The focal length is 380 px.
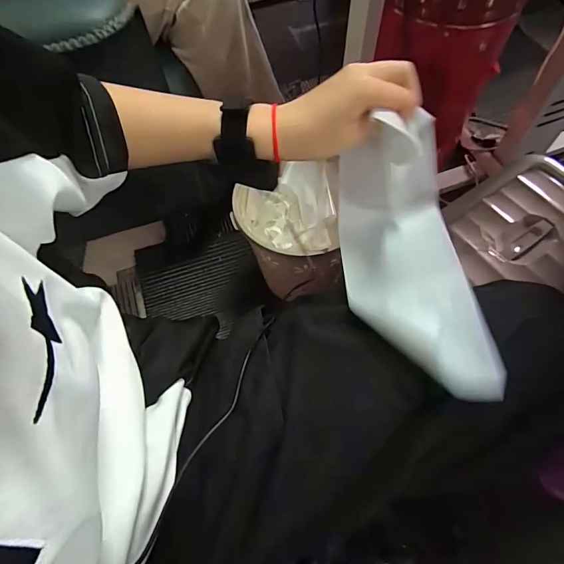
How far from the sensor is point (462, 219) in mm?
741

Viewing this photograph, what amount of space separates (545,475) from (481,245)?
43.7 centimetres

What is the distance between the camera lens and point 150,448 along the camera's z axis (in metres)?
0.284

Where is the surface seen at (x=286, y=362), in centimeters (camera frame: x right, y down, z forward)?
(0.4, 7.3, 33.9)

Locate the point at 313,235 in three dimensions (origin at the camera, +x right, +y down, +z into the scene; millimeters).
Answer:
(56, -83, 667)

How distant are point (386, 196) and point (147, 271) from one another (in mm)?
732

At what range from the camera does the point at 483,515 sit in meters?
0.693

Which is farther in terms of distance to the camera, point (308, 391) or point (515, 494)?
point (515, 494)

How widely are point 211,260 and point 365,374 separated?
696 millimetres

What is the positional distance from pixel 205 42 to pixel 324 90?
20.23 inches

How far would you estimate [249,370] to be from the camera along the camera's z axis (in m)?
0.341

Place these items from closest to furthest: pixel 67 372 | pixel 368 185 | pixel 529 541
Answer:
pixel 67 372, pixel 368 185, pixel 529 541

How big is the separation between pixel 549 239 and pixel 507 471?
0.446 meters

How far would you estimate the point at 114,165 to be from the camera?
316 millimetres

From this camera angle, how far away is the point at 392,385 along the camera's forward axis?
32.0 centimetres

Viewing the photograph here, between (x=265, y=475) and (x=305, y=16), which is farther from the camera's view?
(x=305, y=16)

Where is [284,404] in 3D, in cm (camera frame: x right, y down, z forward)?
(0.2, 10.6, 32.5)

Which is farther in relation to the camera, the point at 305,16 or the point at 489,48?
the point at 305,16

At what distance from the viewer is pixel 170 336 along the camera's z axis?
1.205 feet

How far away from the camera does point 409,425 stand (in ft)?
1.004

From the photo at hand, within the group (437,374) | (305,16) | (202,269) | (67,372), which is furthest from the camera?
(305,16)

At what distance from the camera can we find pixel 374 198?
37.1 centimetres

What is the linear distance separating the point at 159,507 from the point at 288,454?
0.109 m
